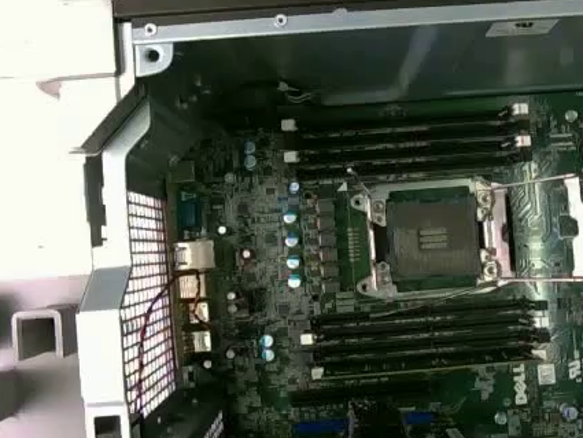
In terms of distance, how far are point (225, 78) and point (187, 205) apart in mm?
100

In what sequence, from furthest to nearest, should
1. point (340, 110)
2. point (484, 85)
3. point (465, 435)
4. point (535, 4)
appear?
point (340, 110), point (484, 85), point (465, 435), point (535, 4)

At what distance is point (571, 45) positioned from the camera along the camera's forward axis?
10.45 inches

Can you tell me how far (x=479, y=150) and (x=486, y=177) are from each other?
0.019 m

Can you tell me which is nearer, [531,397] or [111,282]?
[111,282]

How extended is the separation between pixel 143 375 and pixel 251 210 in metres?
0.141

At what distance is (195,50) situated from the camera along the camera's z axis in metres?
0.227

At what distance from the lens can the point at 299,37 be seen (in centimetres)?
21.9

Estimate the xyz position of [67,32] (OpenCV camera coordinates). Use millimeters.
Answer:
(-85, -71, 216)

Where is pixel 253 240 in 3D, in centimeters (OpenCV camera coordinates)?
(-2.4, 1.4, 35.7)

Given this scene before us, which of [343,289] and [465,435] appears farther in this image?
[343,289]

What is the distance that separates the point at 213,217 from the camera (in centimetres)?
35.9

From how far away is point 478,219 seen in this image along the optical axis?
1.137 feet

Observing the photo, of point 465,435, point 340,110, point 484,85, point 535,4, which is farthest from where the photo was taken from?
point 340,110

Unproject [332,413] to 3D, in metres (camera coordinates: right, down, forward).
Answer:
(0.027, 0.126, 0.347)

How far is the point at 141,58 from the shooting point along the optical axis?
21.6cm

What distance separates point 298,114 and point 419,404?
0.665 ft

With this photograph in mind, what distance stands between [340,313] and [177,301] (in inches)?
4.01

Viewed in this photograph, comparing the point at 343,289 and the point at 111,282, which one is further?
the point at 343,289

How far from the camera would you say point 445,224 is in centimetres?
34.7

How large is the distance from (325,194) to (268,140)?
0.167 ft

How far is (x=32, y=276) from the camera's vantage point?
0.386 m

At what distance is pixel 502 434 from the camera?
340mm
